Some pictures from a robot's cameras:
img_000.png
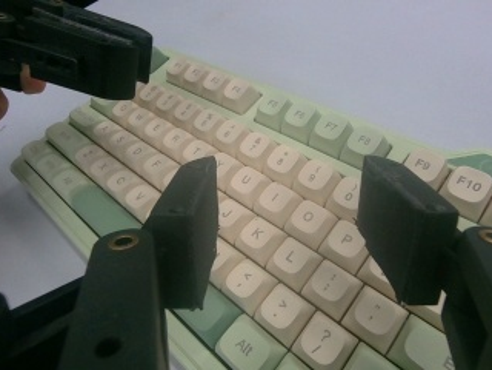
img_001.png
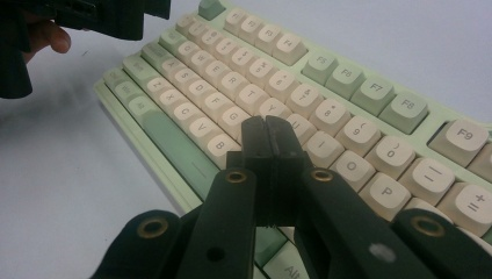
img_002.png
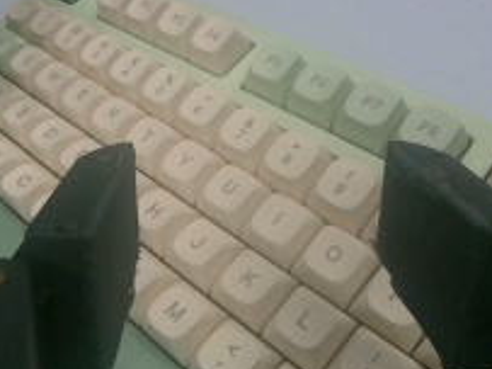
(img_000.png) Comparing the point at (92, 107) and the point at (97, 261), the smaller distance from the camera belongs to the point at (97, 261).
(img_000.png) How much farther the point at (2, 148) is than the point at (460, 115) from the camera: 3.2 in.
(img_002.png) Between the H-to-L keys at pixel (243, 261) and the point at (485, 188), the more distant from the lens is the H-to-L keys at pixel (243, 261).
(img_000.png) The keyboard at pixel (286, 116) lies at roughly 7.0 in from the camera.
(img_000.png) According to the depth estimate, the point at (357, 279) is 4.9 in from the camera.
